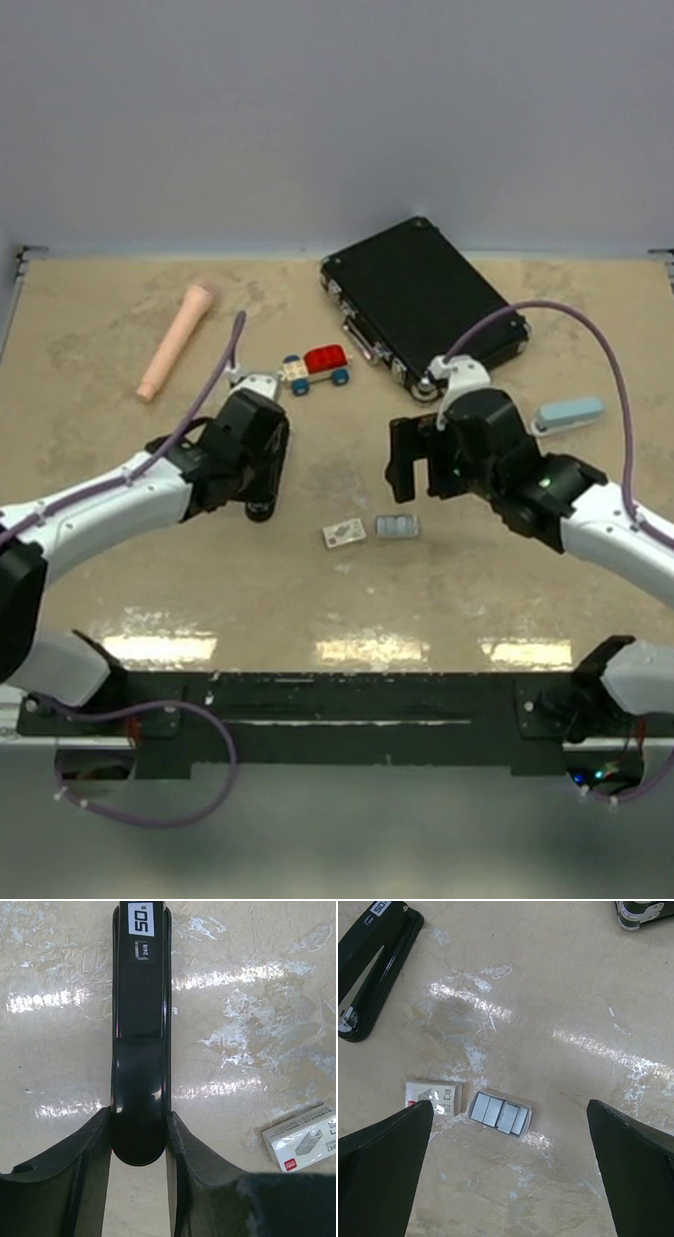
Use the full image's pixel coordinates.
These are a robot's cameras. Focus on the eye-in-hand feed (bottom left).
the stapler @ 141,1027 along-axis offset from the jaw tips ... 0.03 metres
